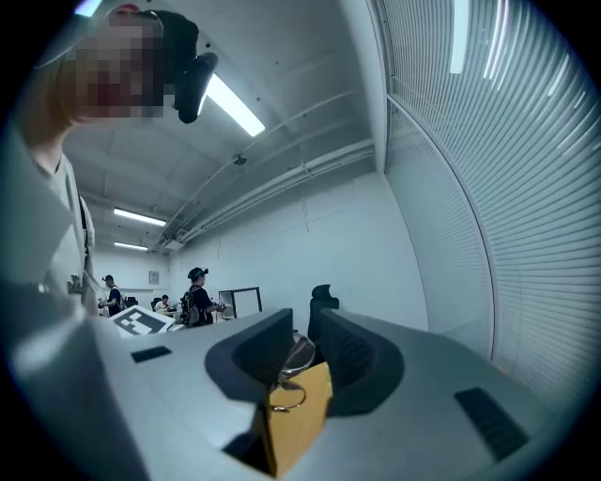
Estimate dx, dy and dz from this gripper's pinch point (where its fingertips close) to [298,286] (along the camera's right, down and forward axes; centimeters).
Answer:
(-11.1, 71.4, 213.8)

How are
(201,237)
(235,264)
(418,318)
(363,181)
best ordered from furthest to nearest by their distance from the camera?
1. (201,237)
2. (235,264)
3. (363,181)
4. (418,318)

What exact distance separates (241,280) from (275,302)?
96.4 centimetres

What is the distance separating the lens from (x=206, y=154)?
222.7cm

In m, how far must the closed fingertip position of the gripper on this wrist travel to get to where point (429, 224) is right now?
1.33

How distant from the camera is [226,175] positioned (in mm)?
2717

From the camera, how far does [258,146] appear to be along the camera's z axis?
2.29 metres

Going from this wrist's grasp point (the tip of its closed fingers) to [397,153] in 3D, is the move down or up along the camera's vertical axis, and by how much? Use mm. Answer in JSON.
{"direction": "up", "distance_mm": 873}

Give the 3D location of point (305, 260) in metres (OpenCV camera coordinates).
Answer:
(0.005, 0.350, 2.275)

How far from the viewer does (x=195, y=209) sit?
11.041 ft

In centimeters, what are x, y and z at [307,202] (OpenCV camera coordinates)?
(3.9, -66.0, 249.5)

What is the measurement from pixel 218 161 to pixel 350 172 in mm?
2657

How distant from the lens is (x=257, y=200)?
2.49m

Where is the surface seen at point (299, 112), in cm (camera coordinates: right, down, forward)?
(-10.1, -203.5, 181.9)

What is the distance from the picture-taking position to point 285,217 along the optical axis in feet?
8.61

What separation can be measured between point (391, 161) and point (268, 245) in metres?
2.37

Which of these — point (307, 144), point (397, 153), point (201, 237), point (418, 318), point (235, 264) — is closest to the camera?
point (397, 153)

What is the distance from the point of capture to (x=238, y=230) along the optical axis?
314.4cm

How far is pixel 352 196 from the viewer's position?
214.0cm

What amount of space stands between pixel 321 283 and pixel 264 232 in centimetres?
150.7

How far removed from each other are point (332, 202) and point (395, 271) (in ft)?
4.62

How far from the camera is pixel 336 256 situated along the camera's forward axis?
6.793ft

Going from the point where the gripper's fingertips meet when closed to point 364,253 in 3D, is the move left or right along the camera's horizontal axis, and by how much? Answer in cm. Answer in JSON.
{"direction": "right", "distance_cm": 83.9}

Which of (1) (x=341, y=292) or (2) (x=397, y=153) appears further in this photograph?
(1) (x=341, y=292)

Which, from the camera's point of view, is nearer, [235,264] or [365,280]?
[365,280]

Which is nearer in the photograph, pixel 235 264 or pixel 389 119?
pixel 389 119

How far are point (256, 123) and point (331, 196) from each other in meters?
1.54
